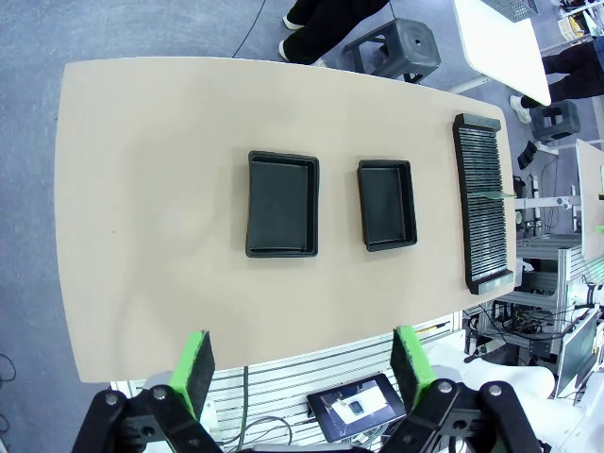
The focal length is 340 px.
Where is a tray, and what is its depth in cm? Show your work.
Location: (284, 179)
Endpoints: (249, 204), (317, 205)
Span in the image = sqrt((317 - 249)^2 + (205 - 204)^2) = 68 px
Physical span ≈ 12.9 cm
Depth = focal length * physical span / span in the image = 340 * 12.9 / 68 = 64.5 cm
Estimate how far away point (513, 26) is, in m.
1.012
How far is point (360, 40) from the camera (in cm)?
155.4
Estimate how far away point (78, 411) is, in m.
1.185
